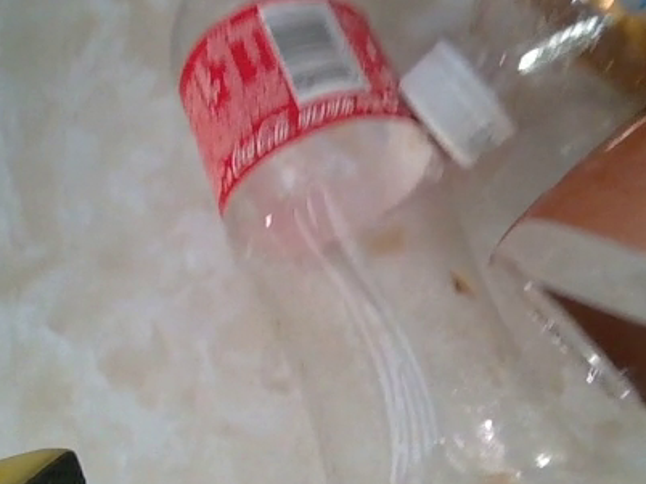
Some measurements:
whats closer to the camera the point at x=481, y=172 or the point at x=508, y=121 point at x=508, y=121
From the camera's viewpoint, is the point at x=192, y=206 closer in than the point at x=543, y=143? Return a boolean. False
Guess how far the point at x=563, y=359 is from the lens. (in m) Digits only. 0.169
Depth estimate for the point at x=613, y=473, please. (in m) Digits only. 0.157
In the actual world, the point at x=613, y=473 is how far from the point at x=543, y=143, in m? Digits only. 0.093
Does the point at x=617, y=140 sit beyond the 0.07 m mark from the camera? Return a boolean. True
